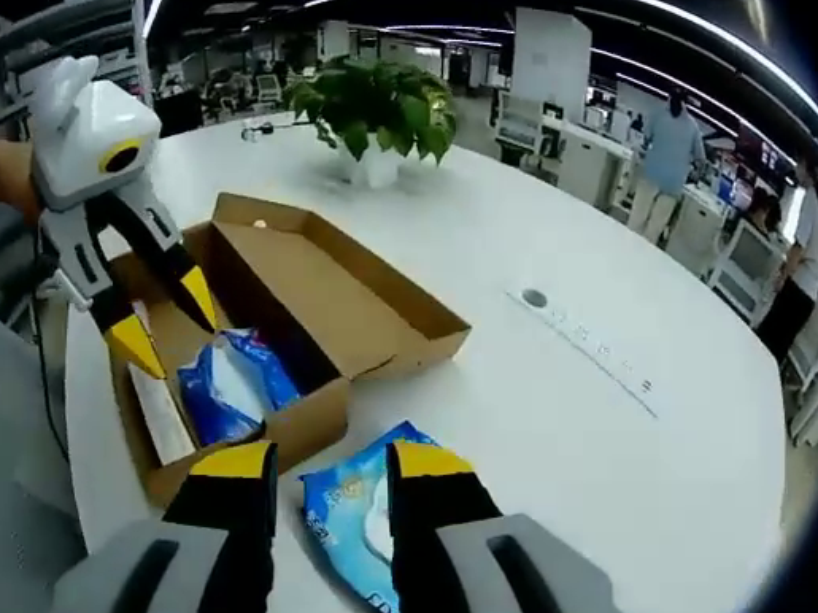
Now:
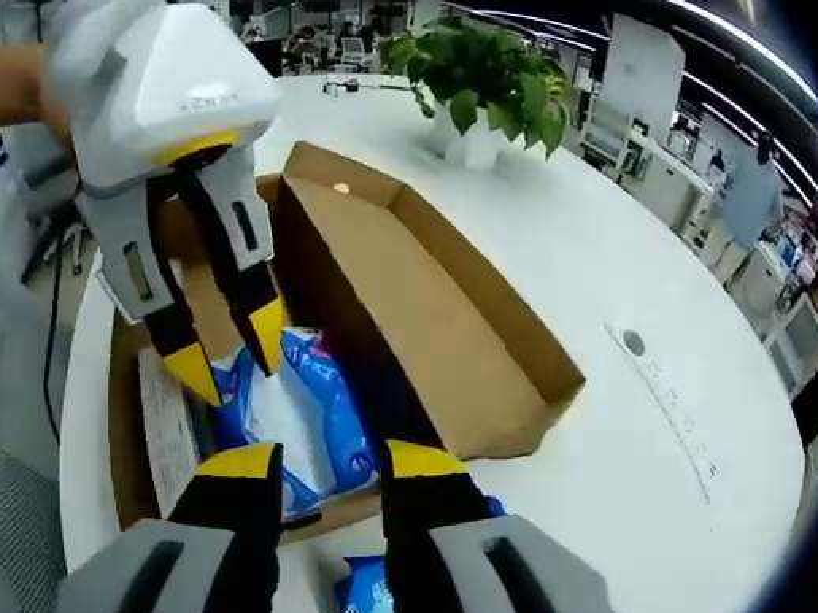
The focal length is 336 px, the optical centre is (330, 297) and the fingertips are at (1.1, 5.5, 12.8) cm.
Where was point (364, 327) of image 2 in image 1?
[283, 316]
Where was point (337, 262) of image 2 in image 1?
[259, 277]
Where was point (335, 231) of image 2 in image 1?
[257, 256]
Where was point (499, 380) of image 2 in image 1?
[393, 335]
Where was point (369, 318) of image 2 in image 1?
[286, 311]
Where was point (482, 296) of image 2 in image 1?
[376, 282]
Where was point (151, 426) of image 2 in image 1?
[146, 405]
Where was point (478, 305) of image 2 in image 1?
[374, 290]
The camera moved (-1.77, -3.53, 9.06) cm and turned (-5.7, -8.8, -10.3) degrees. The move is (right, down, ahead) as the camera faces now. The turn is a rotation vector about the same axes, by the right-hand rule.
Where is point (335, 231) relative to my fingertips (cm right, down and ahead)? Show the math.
Same point in image 1: (257, 256)
Lens distortion: too large to triangulate
Estimated depth ≈ 26.1 cm
Right of the camera ≈ 0.4 cm
Down from the camera ≈ -5.3 cm
From the fingertips = (right, down, depth) − fingertips = (0.4, -5.3, 26.1) − (1.1, 5.5, 12.8) = (-0.7, -10.8, 13.3) cm
Is that point where the fingertips would close? no
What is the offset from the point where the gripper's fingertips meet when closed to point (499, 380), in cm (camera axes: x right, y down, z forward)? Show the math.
Same point in image 1: (393, 335)
Lens distortion: too large to triangulate
Estimated depth ≈ 20.7 cm
Right of the camera ≈ 11.8 cm
Down from the camera ≈ 5.7 cm
From the fingertips = (right, down, depth) − fingertips = (11.8, 5.7, 20.7) − (1.1, 5.5, 12.8) = (10.7, 0.2, 7.9) cm
Is that point where the fingertips would close? no
